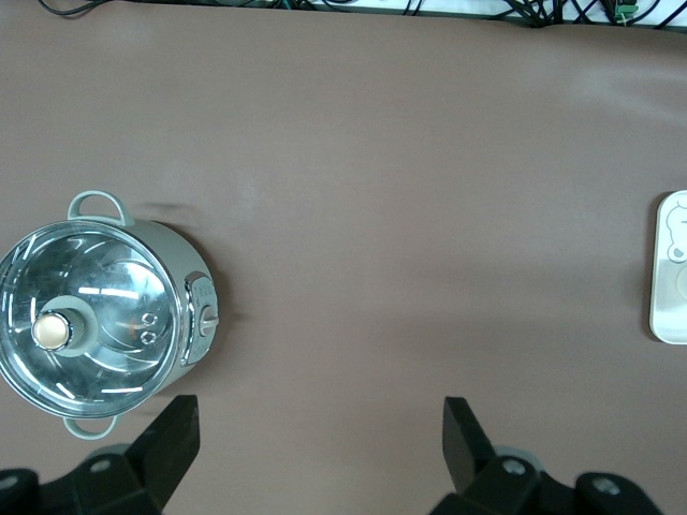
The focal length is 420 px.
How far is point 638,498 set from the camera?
92 mm

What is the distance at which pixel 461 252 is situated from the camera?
60.8 centimetres

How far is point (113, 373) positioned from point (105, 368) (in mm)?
15

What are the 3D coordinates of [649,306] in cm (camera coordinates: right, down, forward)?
(44.2, 6.4, 60.1)

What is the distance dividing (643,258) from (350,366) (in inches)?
17.99

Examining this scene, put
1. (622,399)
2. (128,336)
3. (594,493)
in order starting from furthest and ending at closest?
(622,399) → (128,336) → (594,493)

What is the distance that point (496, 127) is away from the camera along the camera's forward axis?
0.59 metres

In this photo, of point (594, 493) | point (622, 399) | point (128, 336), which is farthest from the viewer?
point (622, 399)

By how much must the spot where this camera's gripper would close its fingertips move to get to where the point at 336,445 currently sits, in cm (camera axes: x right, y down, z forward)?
(-0.6, 21.8, 46.8)

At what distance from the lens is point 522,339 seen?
613 mm

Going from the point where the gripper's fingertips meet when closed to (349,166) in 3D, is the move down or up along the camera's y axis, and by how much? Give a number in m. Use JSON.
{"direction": "up", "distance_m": 0.201}

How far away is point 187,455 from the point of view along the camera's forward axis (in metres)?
0.14

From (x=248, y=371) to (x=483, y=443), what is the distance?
0.56 metres

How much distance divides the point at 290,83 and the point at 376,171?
17.8 cm

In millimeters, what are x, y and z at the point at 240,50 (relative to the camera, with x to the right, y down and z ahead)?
(-154, -307, 600)

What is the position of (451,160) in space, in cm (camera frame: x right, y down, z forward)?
(15.1, -14.7, 60.0)

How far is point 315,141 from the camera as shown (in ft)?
1.98

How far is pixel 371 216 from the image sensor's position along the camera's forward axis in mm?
609

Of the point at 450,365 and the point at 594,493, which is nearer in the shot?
the point at 594,493

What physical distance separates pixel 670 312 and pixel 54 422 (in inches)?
37.20

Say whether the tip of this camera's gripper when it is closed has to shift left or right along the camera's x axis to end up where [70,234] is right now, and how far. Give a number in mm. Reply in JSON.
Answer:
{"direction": "left", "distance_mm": 319}

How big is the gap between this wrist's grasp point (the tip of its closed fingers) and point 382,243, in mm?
460

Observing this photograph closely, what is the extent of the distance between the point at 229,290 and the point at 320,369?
18.1cm

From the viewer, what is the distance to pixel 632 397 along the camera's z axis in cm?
61.3

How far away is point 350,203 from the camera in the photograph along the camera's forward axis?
0.61 m

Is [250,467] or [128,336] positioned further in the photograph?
[250,467]

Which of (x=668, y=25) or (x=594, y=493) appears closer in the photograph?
(x=594, y=493)
